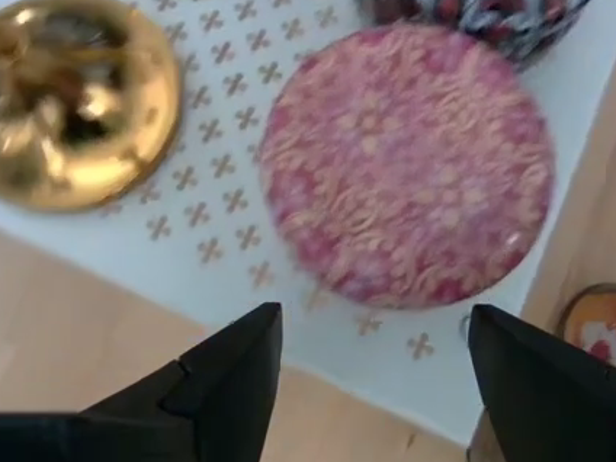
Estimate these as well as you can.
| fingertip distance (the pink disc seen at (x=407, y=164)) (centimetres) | 3.7 |
